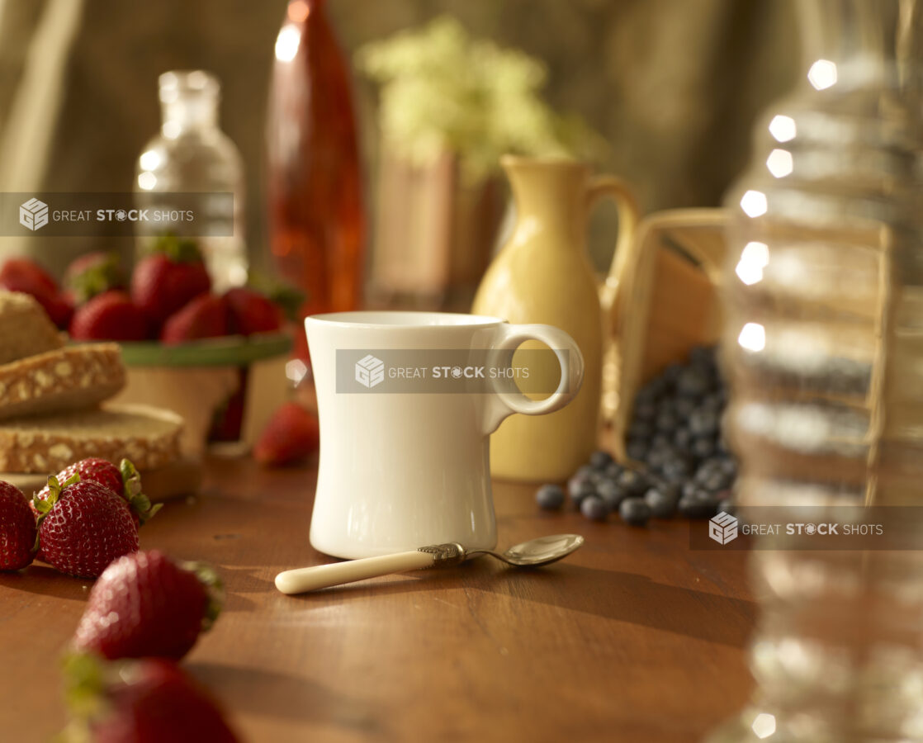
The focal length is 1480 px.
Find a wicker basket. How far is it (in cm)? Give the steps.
Pixel: (661, 305)
Opposite edges: (612, 452), (700, 209)
Size in pixels = sqrt((700 - 612)^2 + (452 - 209)^2) = 258 px
Actual size ≈ 14.6 cm
Distance from the camera = focal length * actual size / size in pixels = 1480 * 14.6 / 258 = 83.8 cm
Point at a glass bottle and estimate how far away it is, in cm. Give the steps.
Pixel: (196, 172)
Opposite edges: (173, 70), (221, 290)
Size in pixels = sqrt((221 - 173)^2 + (290 - 70)^2) = 225 px
Actual size ≈ 15.4 cm
Distance from the camera = focal length * actual size / size in pixels = 1480 * 15.4 / 225 = 101.3 cm
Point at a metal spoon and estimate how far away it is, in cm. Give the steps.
Pixel: (423, 560)
Opposite edges: (276, 581), (580, 542)
Size in pixels = sqrt((580 - 276)^2 + (581 - 542)^2) = 306 px
Actual size ≈ 12.4 cm
Distance from the camera = focal length * actual size / size in pixels = 1480 * 12.4 / 306 = 60.0 cm
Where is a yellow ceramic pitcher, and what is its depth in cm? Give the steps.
Pixel: (553, 300)
Opposite edges: (545, 480), (561, 158)
Size in pixels = sqrt((561 - 545)^2 + (480 - 158)^2) = 322 px
Actual size ≈ 16.5 cm
Distance from the camera = focal length * actual size / size in pixels = 1480 * 16.5 / 322 = 75.8 cm
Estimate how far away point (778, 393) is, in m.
0.49
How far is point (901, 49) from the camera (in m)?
0.48
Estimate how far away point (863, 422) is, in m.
0.48
